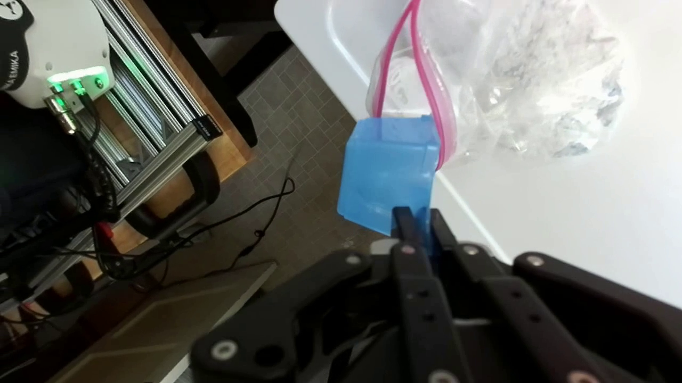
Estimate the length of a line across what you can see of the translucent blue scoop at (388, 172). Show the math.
Real size ≈ 4.2 cm
Edges: (343, 166), (433, 178)
Size in the image = sqrt((433 - 343)^2 + (178 - 166)^2) = 91 px
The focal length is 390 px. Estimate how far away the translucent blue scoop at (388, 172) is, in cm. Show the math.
Depth = focal length * real size / size in the image = 390 * 4.2 / 91 = 18.0 cm
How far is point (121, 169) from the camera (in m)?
0.664
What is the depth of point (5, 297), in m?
0.958
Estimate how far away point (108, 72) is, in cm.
57.7
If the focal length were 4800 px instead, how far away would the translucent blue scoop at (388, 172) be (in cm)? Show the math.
Depth = focal length * real size / size in the image = 4800 * 4.2 / 91 = 221.5 cm
